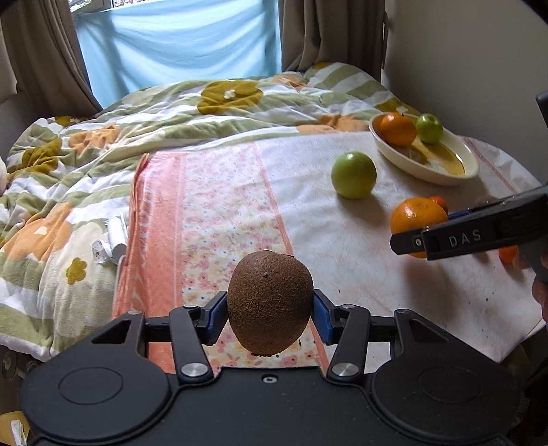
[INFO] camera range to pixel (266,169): 33.3 cm.
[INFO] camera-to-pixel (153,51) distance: 104.9 cm.
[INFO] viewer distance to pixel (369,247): 24.6 cm.
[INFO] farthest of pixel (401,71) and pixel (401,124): Pixel (401,71).
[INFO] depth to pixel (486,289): 20.1 cm.
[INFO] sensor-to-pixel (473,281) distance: 20.9 cm.
